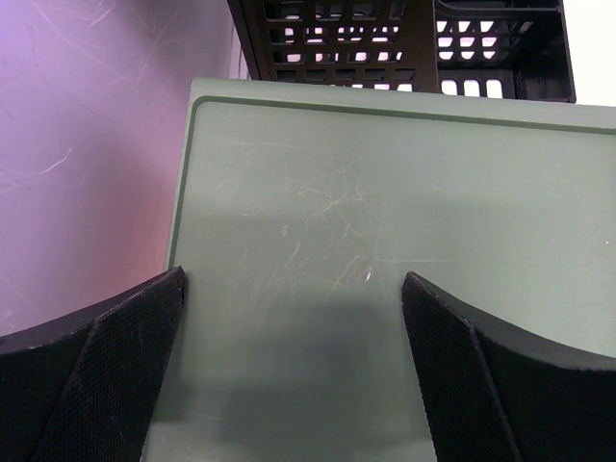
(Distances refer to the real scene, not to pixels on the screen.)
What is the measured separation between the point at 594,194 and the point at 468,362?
11.5 centimetres

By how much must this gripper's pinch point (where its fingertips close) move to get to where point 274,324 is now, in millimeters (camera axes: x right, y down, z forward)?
(-7, 18, -1)

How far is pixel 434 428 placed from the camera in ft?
0.364

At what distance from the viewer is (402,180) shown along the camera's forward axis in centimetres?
15.7

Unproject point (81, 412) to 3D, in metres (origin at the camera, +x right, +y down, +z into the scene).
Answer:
(-0.050, 0.040, 0.083)

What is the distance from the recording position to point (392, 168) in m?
0.158

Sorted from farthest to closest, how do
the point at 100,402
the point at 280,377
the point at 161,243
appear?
the point at 161,243 → the point at 280,377 → the point at 100,402

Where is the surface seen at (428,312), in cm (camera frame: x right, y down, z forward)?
(3.8, 2.4, 11.6)

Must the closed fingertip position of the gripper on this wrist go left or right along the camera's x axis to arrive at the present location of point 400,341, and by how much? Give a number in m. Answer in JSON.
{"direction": "right", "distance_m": 0.043}

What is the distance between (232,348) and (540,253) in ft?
0.423

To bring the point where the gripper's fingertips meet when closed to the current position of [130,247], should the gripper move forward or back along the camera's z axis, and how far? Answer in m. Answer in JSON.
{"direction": "forward", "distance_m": 0.087}

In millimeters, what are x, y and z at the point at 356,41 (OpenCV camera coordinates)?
(30, -116, 227)

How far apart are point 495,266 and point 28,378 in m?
0.152

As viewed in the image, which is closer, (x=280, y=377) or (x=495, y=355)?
(x=495, y=355)

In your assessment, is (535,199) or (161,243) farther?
(161,243)

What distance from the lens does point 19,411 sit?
6.6 centimetres

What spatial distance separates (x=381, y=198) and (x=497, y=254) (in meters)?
0.051

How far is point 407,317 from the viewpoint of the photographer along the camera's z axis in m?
0.141

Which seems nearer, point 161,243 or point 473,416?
point 473,416

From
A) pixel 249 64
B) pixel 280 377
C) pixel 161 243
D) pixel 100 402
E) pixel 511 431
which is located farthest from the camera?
pixel 161 243

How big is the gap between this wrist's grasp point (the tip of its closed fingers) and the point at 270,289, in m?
0.010

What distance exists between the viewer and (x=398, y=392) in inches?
5.66

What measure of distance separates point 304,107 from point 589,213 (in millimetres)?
126

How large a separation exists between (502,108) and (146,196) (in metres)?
0.215

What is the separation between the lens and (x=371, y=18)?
20.8 cm

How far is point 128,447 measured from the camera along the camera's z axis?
0.105 meters

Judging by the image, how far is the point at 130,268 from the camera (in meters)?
0.238
